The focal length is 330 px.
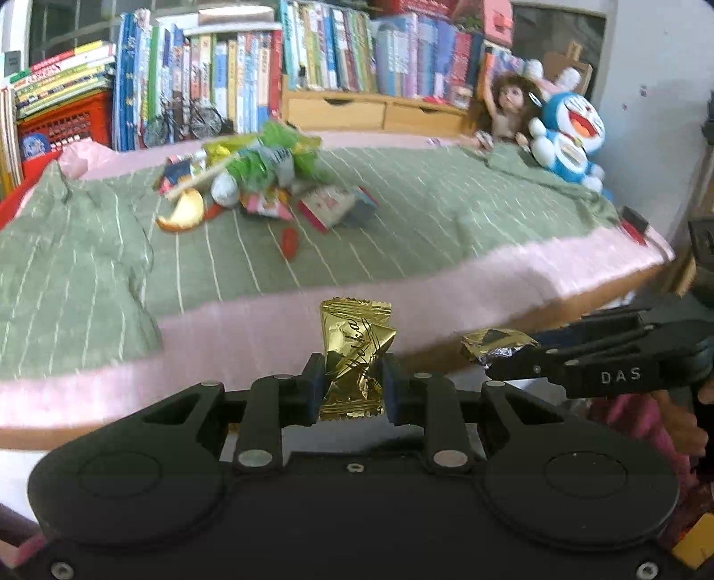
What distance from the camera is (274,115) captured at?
635 mm

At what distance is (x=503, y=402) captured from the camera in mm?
80

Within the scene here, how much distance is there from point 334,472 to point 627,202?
866 mm

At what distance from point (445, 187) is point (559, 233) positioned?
18.2 cm

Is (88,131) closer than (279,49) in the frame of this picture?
Yes

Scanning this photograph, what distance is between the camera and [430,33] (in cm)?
64.9

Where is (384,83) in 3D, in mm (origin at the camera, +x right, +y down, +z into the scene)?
(72, -482, 705)

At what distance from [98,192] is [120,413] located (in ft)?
0.932

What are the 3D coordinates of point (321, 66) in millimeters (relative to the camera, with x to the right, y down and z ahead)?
(-76, -495, 651)

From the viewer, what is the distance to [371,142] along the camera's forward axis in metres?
0.630

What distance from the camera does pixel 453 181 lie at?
19.49 inches

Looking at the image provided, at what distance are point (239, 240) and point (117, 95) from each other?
500 mm

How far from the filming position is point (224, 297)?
23.3cm

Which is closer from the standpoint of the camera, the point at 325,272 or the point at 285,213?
the point at 325,272

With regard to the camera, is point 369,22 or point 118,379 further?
point 369,22

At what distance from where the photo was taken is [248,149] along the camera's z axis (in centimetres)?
30.9

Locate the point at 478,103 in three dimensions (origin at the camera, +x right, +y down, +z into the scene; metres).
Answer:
(0.325, -0.467, 0.743)

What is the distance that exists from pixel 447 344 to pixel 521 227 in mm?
252

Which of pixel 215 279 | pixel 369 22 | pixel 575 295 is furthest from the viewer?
pixel 369 22

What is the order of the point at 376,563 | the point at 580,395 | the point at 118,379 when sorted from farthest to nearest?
the point at 118,379, the point at 580,395, the point at 376,563

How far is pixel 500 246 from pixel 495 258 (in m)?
0.030

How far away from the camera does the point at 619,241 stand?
43.5 centimetres

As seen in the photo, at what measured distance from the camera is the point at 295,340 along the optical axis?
214mm
